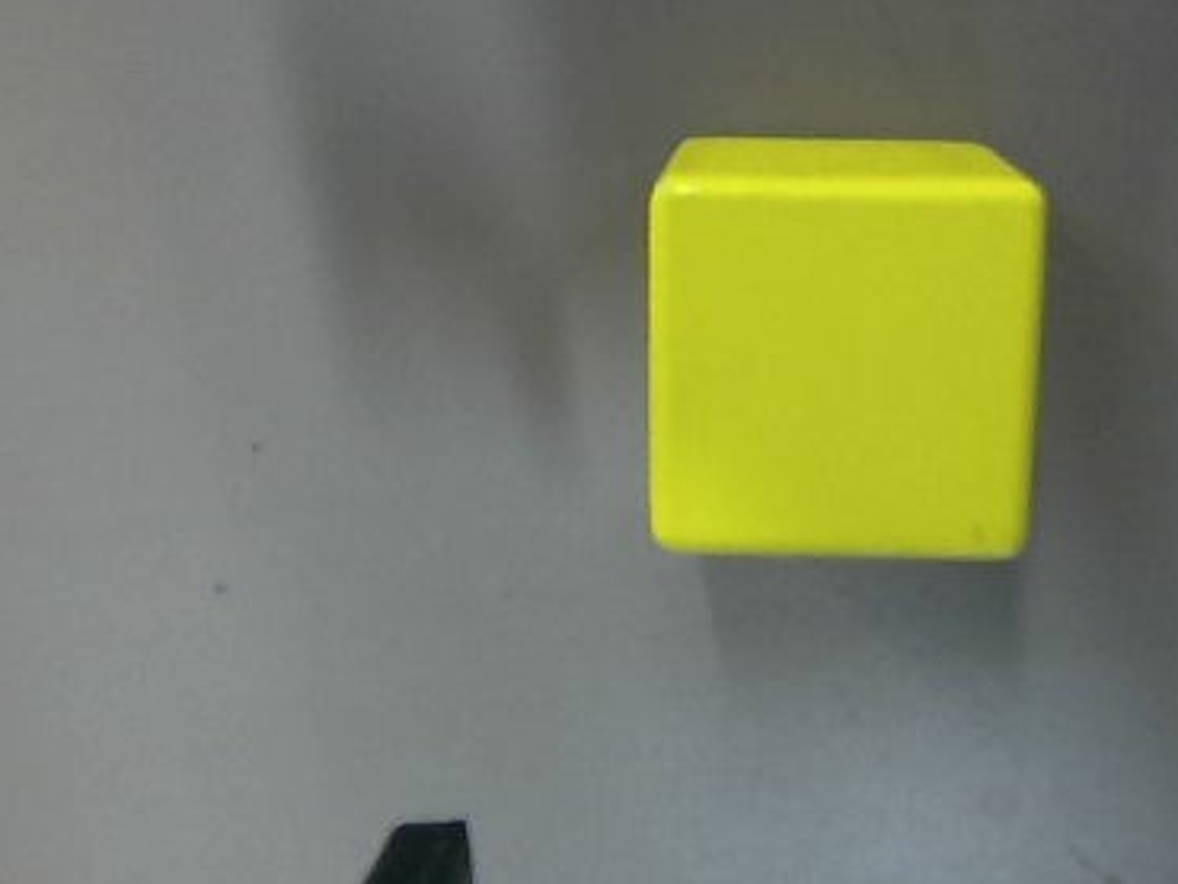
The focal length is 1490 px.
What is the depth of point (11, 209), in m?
0.235
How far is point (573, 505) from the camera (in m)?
0.249
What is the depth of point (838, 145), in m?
0.224
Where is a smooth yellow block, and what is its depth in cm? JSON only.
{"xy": [844, 285], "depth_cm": 18.6}
